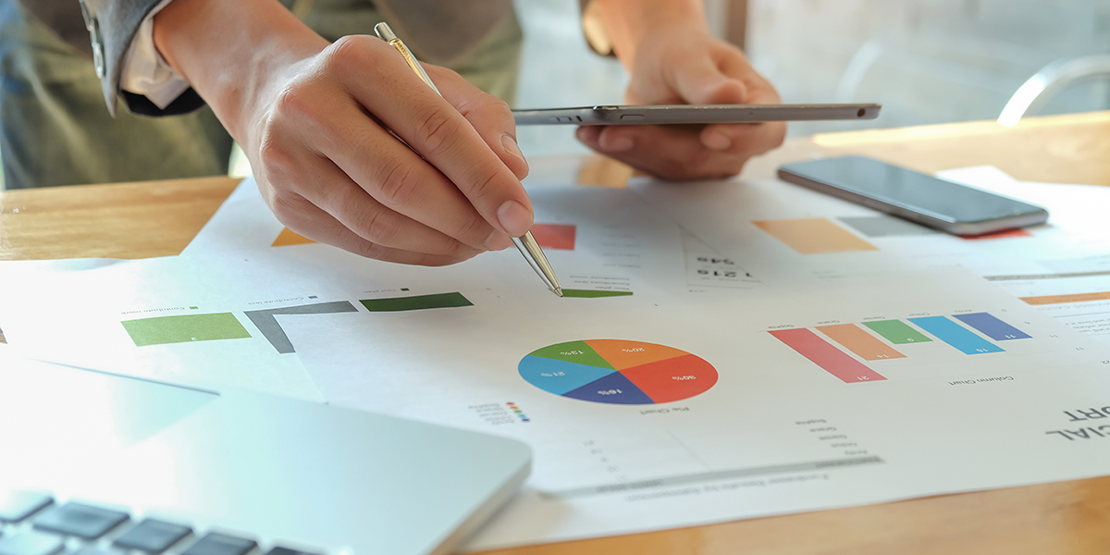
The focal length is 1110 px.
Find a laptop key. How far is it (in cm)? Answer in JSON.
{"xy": [80, 521], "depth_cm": 22.0}
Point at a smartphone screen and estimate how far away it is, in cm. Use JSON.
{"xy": [915, 194], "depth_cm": 49.4}
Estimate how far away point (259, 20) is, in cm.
37.9
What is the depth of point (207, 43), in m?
0.394
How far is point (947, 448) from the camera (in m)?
0.270
